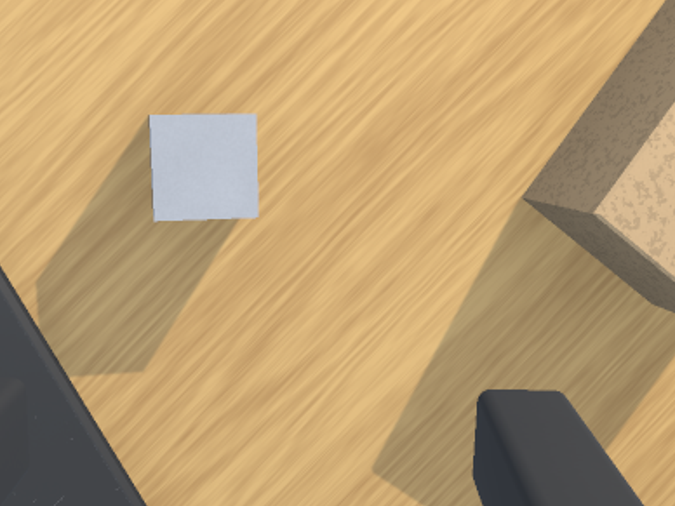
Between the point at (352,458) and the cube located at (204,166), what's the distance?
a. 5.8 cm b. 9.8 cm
b.
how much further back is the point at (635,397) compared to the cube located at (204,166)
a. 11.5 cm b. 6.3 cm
b.
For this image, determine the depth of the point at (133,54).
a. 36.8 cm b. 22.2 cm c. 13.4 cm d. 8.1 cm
b.
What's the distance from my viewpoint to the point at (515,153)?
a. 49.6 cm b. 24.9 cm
b.
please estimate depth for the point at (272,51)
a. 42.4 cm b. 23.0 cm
b.
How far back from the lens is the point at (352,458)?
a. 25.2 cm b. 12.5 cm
a.
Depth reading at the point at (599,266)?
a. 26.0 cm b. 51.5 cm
a.
